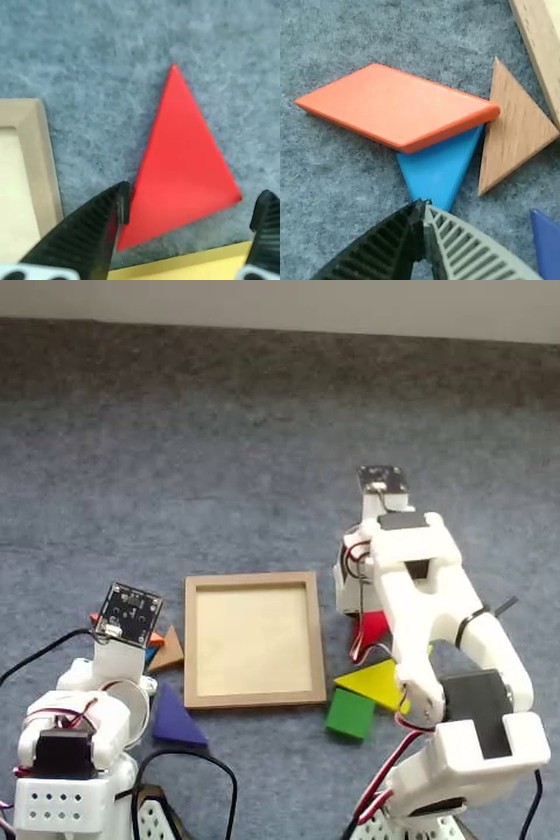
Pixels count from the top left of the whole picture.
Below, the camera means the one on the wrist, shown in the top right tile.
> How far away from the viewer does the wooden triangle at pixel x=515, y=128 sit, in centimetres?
11.9 centimeters
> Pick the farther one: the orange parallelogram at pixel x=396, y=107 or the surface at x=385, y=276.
The orange parallelogram at pixel x=396, y=107
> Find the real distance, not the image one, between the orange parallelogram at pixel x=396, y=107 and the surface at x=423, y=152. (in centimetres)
1.7 centimeters
